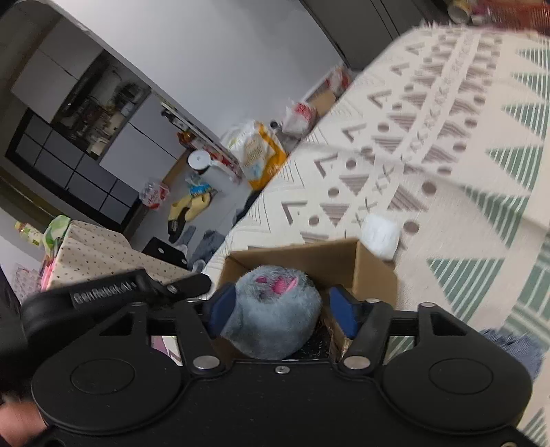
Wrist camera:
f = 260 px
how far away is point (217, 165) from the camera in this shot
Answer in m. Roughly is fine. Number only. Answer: 1.4
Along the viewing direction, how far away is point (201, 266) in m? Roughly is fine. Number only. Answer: 1.3
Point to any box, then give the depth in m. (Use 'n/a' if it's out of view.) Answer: (330, 261), 0.2m
